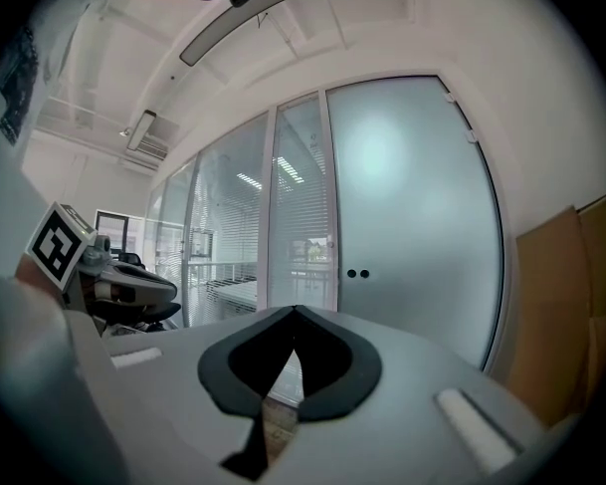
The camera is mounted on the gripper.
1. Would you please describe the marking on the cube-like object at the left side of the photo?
It has a black and white square marker pattern, like a fiducial tag.
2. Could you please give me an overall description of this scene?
This is a wide-angle indoor view of a room with white walls, a white ceiling with light fixtures, and a row of glass panels, one of them frosted. Dark gripper fingers are in the foreground, with another device at the left. Brown cardboard-like material stands at the right edge.
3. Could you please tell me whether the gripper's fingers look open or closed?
The fingers appear closed, with their tips meeting.
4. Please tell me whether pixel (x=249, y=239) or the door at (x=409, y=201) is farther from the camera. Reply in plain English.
Pixel (x=249, y=239) is farther.
